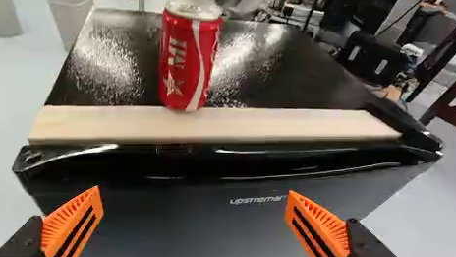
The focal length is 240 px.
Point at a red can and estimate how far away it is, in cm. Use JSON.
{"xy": [190, 38], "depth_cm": 21.4}
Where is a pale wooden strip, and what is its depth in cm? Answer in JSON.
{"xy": [59, 125], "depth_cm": 24.3}
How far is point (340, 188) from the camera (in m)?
0.294
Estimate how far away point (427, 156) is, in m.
0.287
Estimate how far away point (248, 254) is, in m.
0.416
